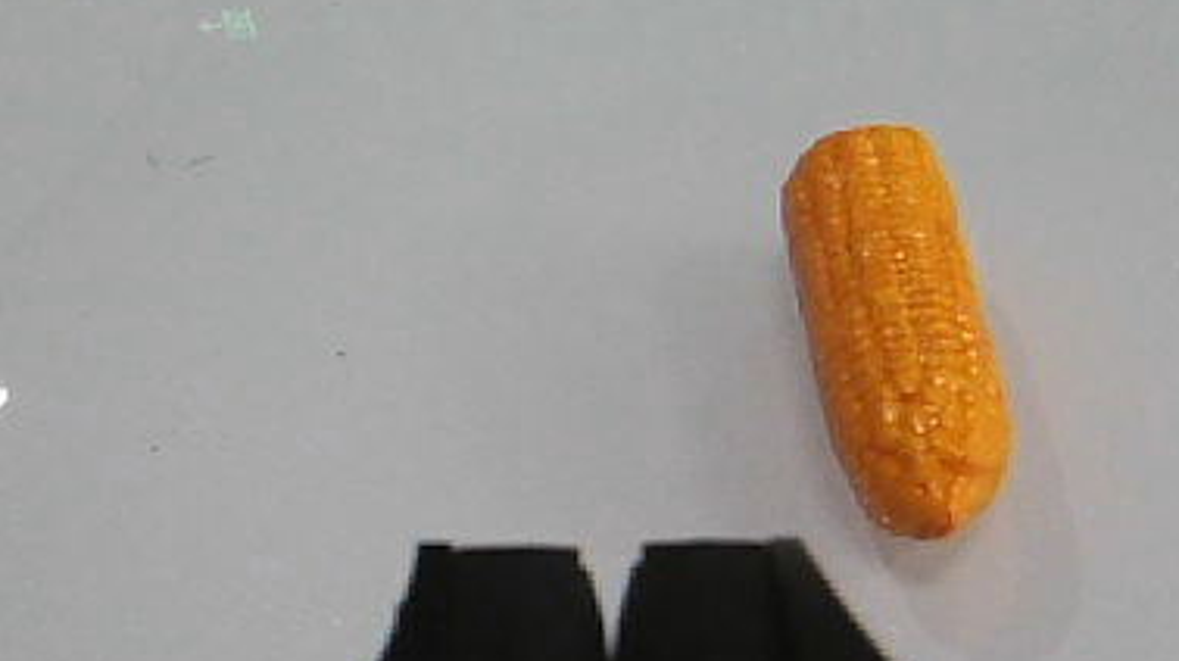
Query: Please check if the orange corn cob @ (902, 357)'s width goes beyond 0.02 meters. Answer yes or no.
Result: yes
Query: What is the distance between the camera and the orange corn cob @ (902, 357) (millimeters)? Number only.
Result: 332
